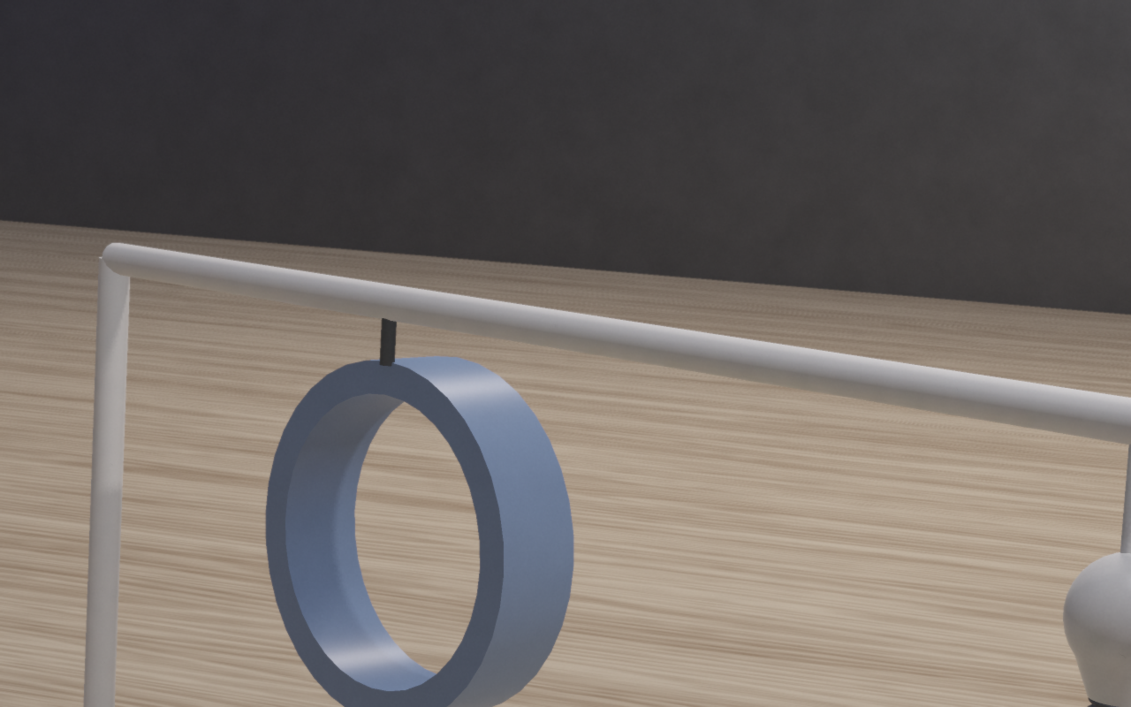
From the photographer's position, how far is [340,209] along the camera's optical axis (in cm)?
374.2

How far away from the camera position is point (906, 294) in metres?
3.472

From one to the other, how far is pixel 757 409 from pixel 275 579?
5.095ft

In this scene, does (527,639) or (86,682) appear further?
(86,682)

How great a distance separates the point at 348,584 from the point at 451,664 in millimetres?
65

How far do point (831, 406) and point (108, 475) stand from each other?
5.162ft

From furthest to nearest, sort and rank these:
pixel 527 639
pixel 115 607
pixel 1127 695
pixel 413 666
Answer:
pixel 115 607 > pixel 413 666 > pixel 527 639 > pixel 1127 695

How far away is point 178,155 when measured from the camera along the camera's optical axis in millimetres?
3823

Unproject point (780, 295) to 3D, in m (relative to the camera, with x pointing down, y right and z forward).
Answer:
(-0.076, 0.284, 3.371)

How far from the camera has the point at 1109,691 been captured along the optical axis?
0.488m

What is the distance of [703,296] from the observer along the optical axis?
329.4 centimetres

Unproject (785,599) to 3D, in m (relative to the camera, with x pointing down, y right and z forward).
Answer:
(0.137, 0.122, 1.421)

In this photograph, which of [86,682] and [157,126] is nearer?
[86,682]

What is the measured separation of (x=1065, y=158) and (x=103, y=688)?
2784mm

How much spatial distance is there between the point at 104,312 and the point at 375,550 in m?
0.781

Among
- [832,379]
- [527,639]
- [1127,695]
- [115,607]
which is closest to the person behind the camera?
[1127,695]

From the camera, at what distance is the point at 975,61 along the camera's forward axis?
3413 mm

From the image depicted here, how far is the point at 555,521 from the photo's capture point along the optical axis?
63.2cm

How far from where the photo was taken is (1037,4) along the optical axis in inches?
133.01

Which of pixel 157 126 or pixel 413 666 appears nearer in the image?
pixel 413 666

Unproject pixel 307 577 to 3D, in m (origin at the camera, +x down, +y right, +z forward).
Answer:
(0.060, -0.069, 0.682)

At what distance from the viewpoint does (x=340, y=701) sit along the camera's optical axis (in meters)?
0.665

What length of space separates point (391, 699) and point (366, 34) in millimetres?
3111
